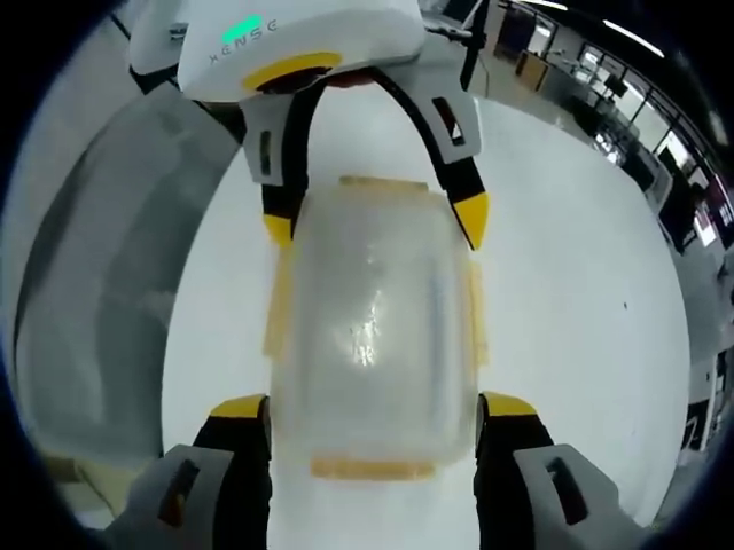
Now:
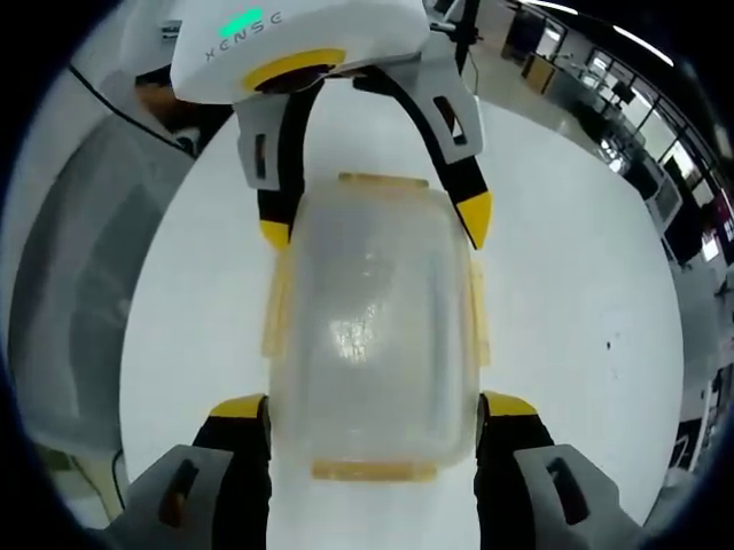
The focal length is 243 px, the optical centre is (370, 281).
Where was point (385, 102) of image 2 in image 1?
hidden
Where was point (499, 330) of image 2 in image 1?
[546, 289]
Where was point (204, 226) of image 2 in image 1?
hidden
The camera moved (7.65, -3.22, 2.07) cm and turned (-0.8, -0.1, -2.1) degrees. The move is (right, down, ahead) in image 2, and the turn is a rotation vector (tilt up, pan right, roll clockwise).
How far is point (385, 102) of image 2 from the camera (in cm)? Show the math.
In image 1: hidden, so can't triangulate
Depth ~ 32.5 cm
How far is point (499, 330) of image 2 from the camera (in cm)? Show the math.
In image 1: (546, 289)
Lens distortion: too large to triangulate
Depth ~ 19.7 cm
